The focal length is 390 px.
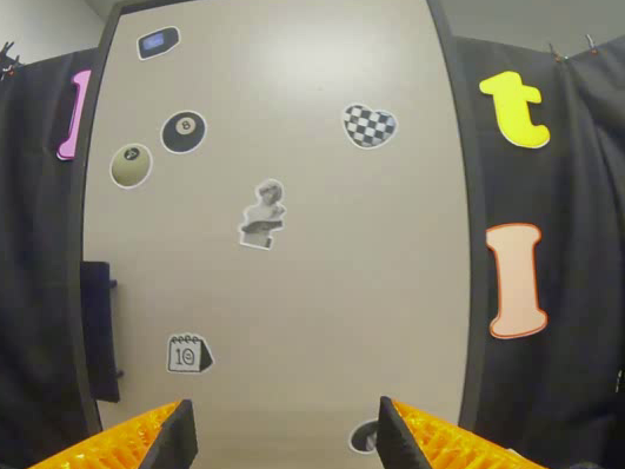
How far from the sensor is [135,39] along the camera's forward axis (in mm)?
339

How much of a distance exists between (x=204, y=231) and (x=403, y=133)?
0.656 feet

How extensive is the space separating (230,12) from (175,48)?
0.246 ft

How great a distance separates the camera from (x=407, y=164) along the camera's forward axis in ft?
1.034

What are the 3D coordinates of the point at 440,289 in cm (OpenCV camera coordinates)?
(11.0, 5.2, 30.5)

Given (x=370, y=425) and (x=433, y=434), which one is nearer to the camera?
(x=433, y=434)

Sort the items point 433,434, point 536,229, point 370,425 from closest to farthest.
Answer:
point 433,434, point 370,425, point 536,229

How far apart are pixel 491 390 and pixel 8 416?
4.587 feet

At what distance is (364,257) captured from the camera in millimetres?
309

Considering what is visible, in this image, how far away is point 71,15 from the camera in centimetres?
182.0

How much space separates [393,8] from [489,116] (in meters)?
0.909

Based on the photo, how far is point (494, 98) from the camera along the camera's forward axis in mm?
1069

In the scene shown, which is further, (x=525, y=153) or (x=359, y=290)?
(x=525, y=153)

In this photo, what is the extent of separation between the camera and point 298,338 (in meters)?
0.304

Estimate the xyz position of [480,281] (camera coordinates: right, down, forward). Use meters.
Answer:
(0.148, 0.044, 0.304)

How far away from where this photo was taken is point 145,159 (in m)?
0.324

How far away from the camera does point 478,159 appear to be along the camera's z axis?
1.029 ft

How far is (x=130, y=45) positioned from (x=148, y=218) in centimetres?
23.5

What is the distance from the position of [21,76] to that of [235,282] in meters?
1.358

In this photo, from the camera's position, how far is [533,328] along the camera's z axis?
880 mm

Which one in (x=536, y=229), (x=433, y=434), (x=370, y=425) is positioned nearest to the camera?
(x=433, y=434)

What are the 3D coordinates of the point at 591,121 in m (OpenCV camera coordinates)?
(0.807, -0.374, 0.820)

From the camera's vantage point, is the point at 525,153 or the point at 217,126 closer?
the point at 217,126
